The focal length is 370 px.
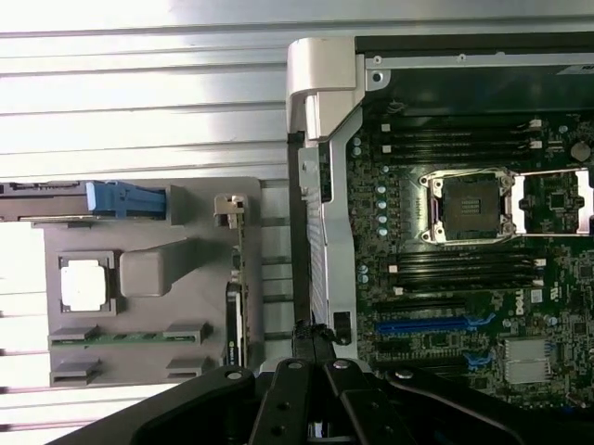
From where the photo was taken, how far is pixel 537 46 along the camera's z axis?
21.1 cm

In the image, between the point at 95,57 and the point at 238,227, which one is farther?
the point at 95,57

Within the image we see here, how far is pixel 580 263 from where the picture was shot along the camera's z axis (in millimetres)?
371

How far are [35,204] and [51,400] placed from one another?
27.2 centimetres

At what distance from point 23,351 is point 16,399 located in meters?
0.051

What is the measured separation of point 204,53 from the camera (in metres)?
0.368

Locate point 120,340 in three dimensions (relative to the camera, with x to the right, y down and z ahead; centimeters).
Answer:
(-16.9, 11.0, 34.8)

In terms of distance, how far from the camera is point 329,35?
1.213 ft

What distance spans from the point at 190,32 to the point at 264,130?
12.3cm

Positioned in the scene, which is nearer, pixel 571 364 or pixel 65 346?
pixel 65 346

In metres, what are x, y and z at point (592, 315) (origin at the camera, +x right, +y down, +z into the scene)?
(0.307, 0.092, 0.374)

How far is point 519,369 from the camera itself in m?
0.364

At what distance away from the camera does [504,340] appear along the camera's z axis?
1.205ft

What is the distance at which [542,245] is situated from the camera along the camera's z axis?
369mm

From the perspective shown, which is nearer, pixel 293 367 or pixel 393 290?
pixel 293 367

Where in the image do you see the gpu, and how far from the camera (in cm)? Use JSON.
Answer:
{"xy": [235, 297], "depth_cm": 29.9}

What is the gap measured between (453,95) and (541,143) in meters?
0.122

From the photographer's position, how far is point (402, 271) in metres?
0.361
